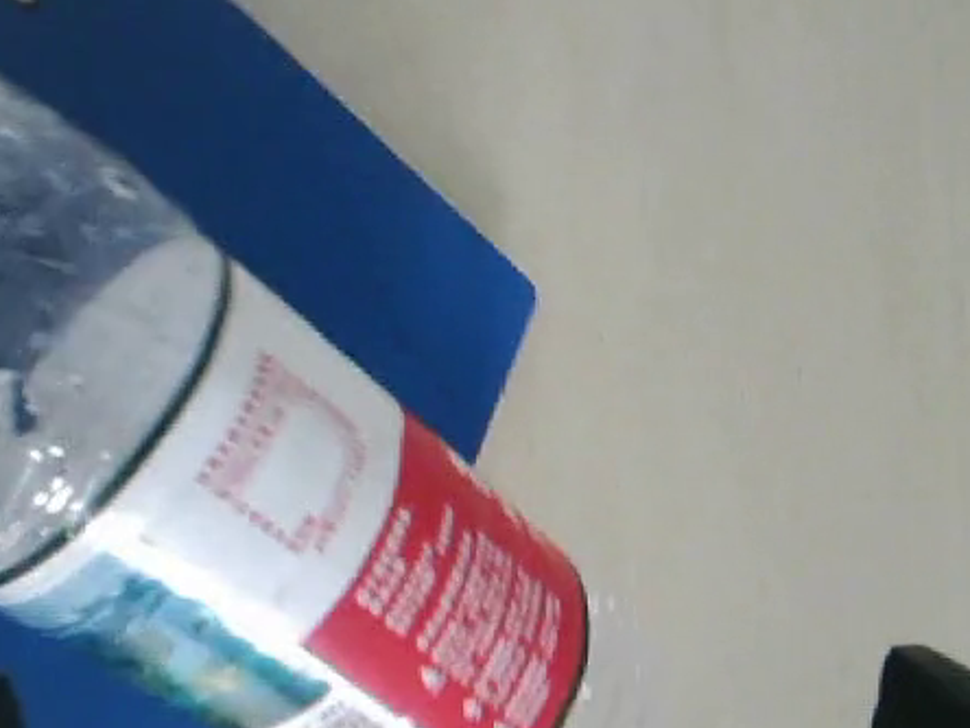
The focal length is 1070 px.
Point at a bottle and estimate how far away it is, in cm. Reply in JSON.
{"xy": [25, 381], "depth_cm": 12.9}
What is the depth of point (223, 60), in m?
0.220
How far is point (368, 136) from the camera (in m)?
0.242
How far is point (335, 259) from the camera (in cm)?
23.4
